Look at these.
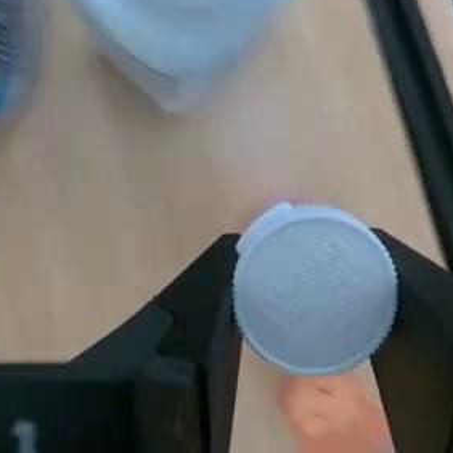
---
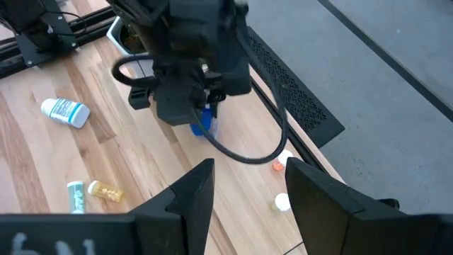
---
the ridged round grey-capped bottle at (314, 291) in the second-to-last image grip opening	26 millimetres
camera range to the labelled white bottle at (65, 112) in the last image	488 millimetres
